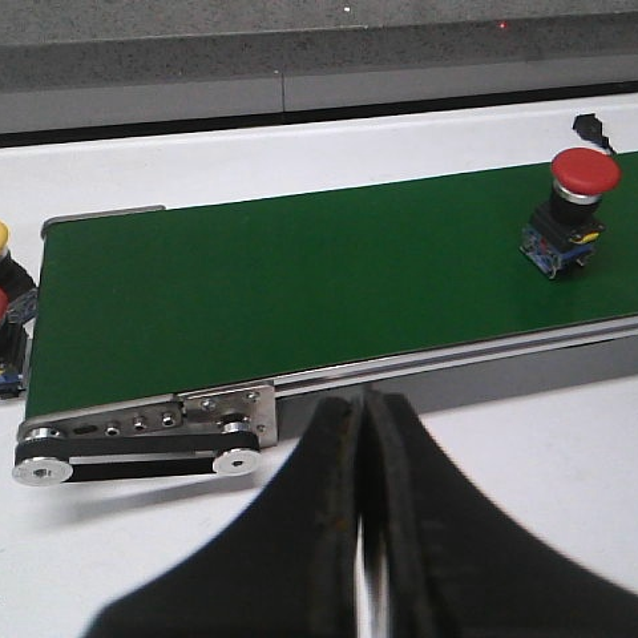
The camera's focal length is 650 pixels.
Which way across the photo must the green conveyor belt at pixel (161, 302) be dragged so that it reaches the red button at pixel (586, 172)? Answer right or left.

right

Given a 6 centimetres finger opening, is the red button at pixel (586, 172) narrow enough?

yep

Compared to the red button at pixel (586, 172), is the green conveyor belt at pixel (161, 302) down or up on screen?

down

